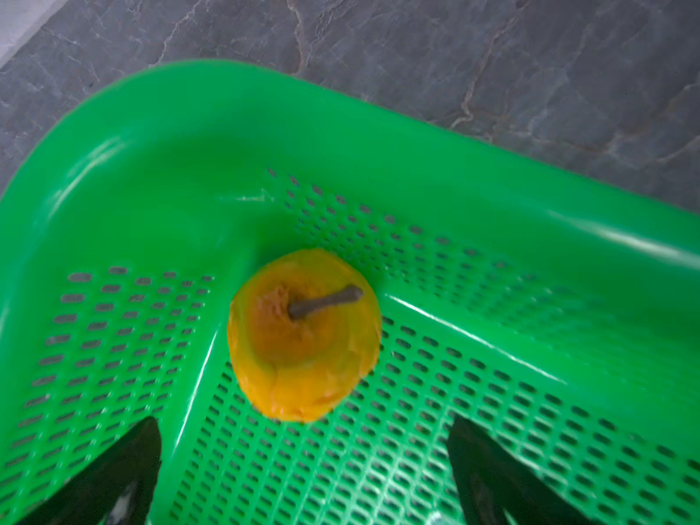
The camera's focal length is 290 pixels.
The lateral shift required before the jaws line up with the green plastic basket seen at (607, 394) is 131 millimetres to the right.
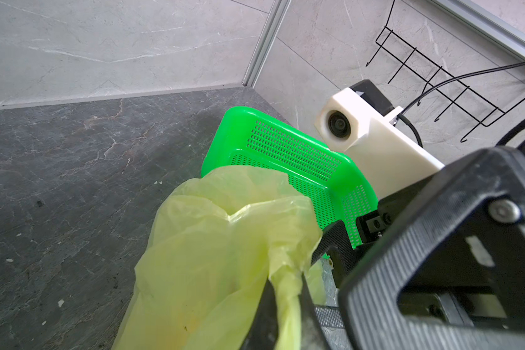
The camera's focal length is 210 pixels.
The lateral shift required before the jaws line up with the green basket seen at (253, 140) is 75 millimetres to the left.
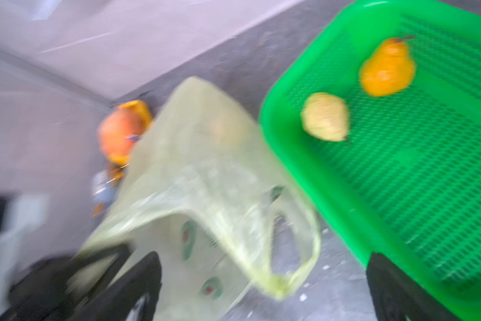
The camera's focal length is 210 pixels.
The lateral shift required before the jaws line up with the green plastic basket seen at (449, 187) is 230 millimetres to the right.
